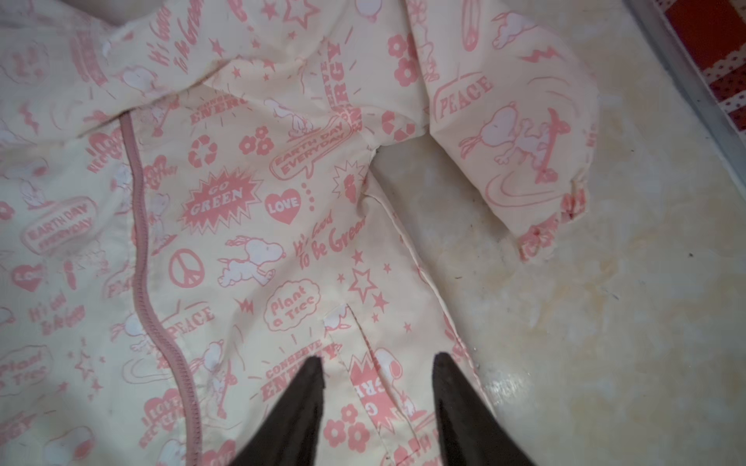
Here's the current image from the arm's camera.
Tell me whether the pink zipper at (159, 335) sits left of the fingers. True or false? True.
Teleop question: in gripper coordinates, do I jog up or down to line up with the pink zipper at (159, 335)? Down.
